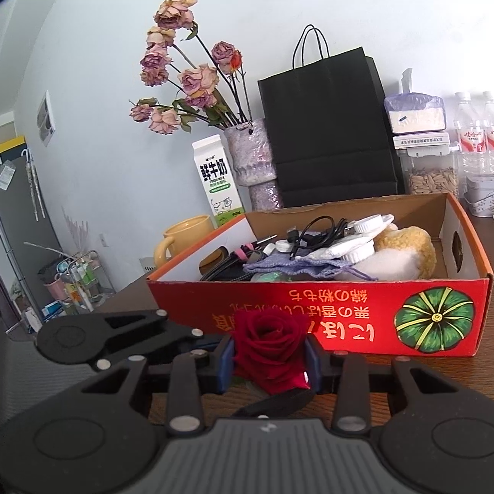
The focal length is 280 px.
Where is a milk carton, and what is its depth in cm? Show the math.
Position in the image: (218, 177)
Edges: (202, 184), (232, 175)
Size in the image = √((232 - 202)² + (184 - 175)²) = 31 px
Real size ≈ 7.2 cm
Depth = focal length × real size / size in the image = 280 × 7.2 / 31 = 65.0 cm
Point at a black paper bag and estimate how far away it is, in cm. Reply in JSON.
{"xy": [330, 132], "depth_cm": 49.2}
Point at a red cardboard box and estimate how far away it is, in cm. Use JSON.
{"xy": [345, 315], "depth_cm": 20.1}
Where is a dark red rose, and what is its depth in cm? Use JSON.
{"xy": [269, 349], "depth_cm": 12.7}
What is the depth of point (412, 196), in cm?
33.5
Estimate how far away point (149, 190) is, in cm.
104.1
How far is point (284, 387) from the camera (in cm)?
14.4
